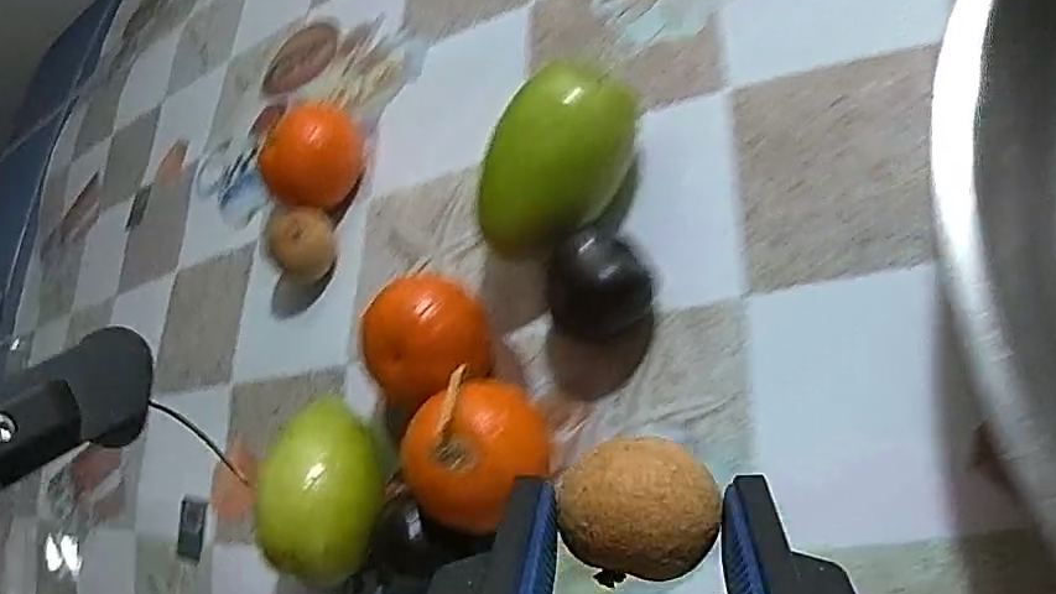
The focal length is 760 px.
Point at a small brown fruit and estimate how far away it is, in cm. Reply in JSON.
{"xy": [636, 505], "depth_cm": 11.3}
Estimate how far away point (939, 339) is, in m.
0.16
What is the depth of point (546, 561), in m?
0.10
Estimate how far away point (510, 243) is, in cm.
19.5
